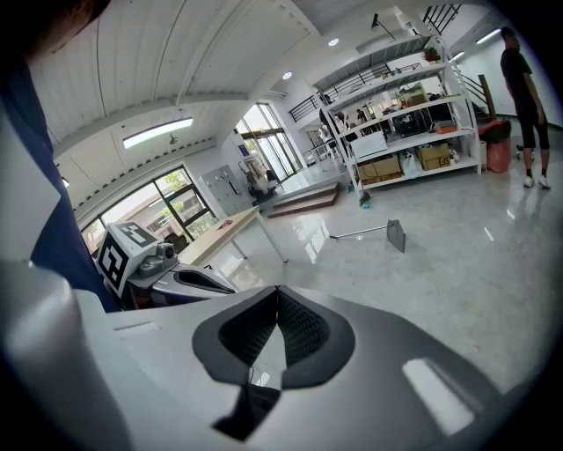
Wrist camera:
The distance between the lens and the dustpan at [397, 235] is 89 cm.
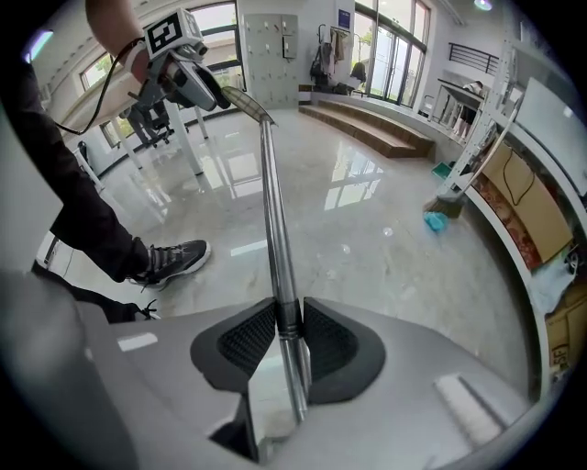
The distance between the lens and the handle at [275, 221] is 13 cm.
